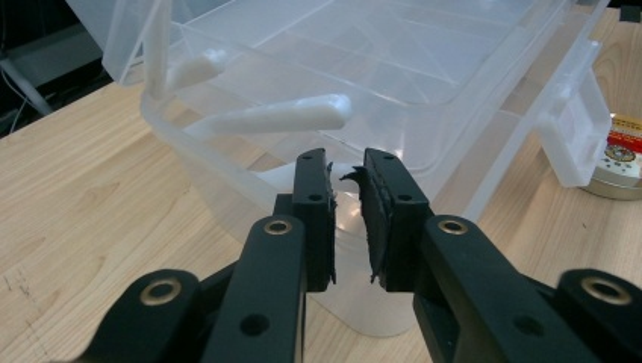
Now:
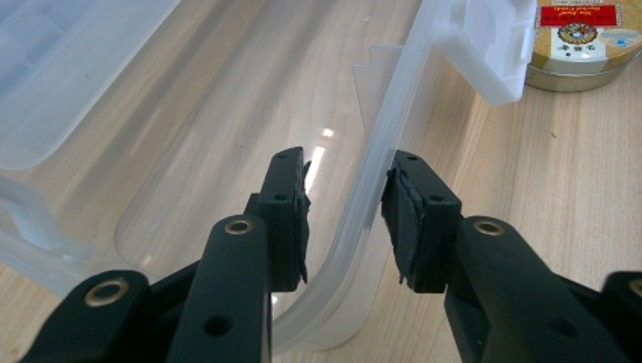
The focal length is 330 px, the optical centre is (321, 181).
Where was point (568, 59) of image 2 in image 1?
[608, 169]
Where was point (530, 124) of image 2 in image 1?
[566, 212]
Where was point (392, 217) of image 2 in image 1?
on the gripper
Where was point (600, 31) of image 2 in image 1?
[638, 156]
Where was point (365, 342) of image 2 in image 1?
[393, 334]
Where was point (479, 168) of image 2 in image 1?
[516, 232]
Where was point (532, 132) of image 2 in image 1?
[566, 218]
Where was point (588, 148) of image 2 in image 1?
[611, 243]
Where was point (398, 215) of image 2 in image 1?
on the gripper
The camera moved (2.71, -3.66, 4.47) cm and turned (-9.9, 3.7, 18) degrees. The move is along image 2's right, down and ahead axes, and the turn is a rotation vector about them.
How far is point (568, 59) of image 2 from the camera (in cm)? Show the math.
Match in image 1: (608, 169)
Lens distortion: small
Without the rotation = (608, 169) rotated by (9.9, -3.7, -18) degrees = (558, 29)
Shift in y = 29 - 59 = -30 px
Pixels from centre = 29 - 181 = -152 px
Depth = (focal length × move down - pixels from centre × move ahead) / shift = (330 × (-3.66) - (-152) × 4.47) / (-30) = (-1207.8 - (-679.44)) / (-30) = -528.36 / (-30) = 17.6 cm
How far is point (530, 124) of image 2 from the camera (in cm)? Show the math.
Match in image 1: (566, 212)
Lens distortion: small
Without the rotation = (566, 212) rotated by (9.9, -3.7, -18) degrees = (528, 84)
Shift in y = 84 - 124 = -40 px
Pixels from centre = 84 - 181 = -97 px
Depth = (focal length × move down - pixels from centre × move ahead) / shift = (330 × (-3.66) - (-97) × 4.47) / (-40) = (-1207.8 - (-433.59)) / (-40) = -774.21 / (-40) = 19.4 cm
